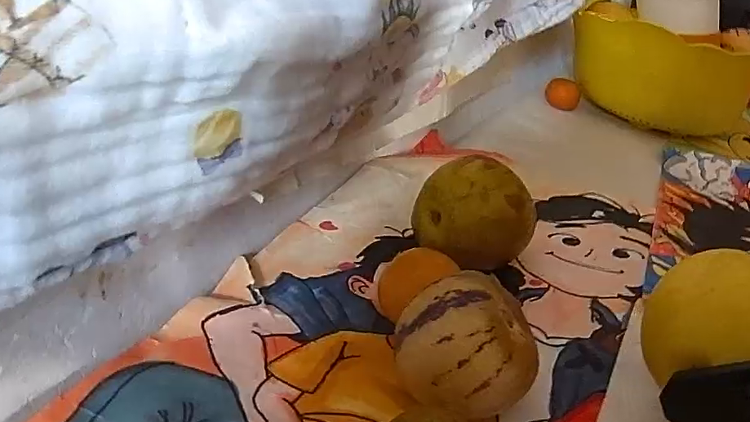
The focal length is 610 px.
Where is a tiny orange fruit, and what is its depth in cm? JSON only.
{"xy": [425, 260], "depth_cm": 23.3}
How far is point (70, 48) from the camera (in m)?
0.09
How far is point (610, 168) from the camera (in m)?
0.43
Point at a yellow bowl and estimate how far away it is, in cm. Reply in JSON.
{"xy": [643, 73], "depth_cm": 47.3}
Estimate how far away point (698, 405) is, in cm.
16.0
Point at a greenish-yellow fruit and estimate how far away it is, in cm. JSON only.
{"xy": [475, 209], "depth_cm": 25.2}
